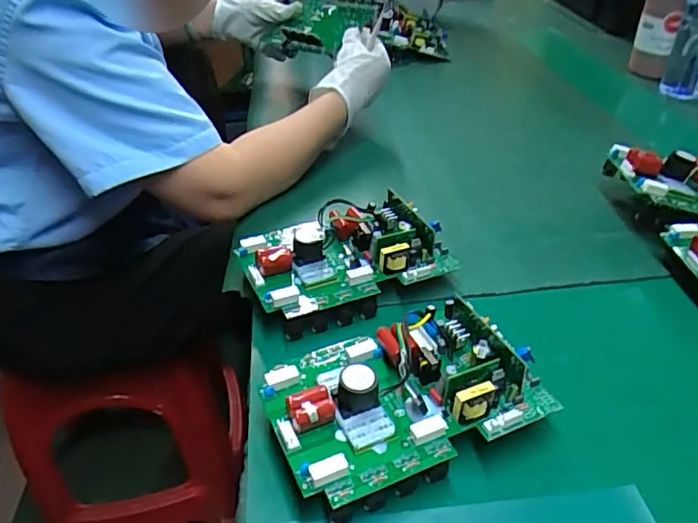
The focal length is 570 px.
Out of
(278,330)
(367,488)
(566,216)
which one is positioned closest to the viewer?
(367,488)

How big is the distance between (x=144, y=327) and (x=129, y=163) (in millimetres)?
293

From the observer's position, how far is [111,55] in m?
0.509

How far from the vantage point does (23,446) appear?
2.847ft

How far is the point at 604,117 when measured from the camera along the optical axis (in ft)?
3.511

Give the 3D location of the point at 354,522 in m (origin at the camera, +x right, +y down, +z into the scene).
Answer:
(0.003, 0.158, 0.343)

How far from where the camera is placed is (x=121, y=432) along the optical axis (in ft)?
3.802

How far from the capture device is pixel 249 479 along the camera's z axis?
1.192ft

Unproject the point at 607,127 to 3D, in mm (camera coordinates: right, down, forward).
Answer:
(483, -251, 1060)

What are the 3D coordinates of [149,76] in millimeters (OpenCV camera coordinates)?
(-192, -178, 544)

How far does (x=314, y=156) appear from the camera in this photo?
0.686 meters

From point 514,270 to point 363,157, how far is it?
0.937 feet

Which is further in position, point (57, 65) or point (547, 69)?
point (547, 69)

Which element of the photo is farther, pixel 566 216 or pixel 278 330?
pixel 566 216

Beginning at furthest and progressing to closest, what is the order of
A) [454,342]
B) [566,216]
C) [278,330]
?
[566,216] → [278,330] → [454,342]

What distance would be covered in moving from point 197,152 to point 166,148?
0.030 m

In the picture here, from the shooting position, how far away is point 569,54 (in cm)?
128.0

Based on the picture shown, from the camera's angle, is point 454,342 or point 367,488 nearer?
point 367,488

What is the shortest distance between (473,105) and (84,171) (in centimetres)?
64.6

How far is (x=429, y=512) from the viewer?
346 millimetres

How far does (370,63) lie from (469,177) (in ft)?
0.657

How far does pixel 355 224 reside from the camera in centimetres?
52.0

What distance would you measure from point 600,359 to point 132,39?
50.4 cm
